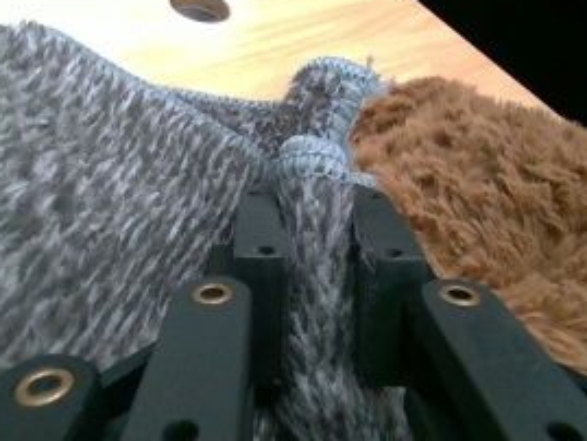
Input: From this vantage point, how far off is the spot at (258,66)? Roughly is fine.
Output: ~14 in.
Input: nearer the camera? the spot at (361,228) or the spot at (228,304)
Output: The spot at (228,304).
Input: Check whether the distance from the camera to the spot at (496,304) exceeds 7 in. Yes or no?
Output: No.
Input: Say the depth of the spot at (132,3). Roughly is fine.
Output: ~14 in.
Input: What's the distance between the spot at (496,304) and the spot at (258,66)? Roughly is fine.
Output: ~12 in.
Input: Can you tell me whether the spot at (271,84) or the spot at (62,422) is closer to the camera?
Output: The spot at (62,422).
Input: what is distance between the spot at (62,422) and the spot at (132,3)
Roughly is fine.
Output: ~15 in.
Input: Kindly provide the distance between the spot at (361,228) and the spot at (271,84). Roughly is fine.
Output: ~11 in.
